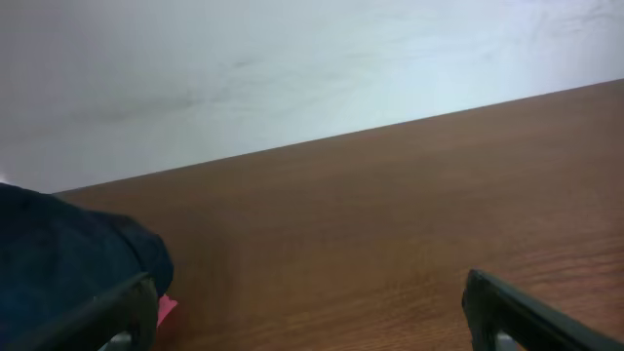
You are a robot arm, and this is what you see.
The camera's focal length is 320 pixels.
**The navy fabric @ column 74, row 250, left of the hand or right of it? Answer in a sentence.**
That's left.

**Along the gripper's pointing direction, how far is the fingertip plane from the navy fabric? Tell me briefly.**
Close to 112 millimeters.

